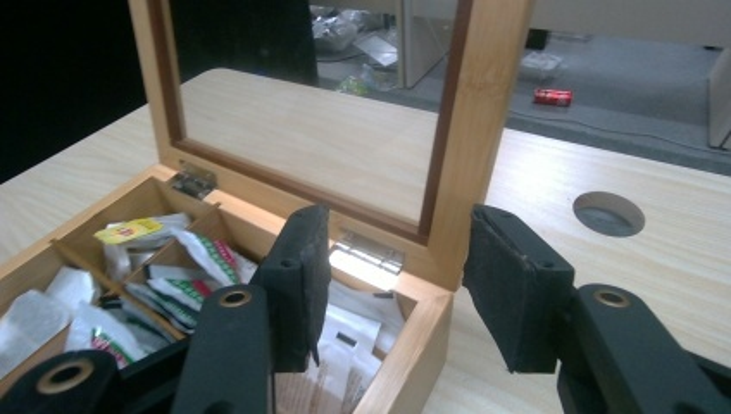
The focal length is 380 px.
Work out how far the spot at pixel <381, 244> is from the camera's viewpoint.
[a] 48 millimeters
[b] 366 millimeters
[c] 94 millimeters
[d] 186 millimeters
[d]
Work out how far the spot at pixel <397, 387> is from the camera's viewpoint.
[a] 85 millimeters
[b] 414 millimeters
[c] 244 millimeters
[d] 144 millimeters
[d]
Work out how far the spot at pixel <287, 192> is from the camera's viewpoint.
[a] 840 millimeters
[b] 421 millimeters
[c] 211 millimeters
[c]
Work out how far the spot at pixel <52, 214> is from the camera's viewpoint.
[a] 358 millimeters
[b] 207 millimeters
[a]
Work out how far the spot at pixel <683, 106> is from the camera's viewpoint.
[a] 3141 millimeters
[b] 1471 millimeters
[b]
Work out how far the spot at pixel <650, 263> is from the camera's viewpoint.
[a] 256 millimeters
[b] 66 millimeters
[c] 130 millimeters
[a]
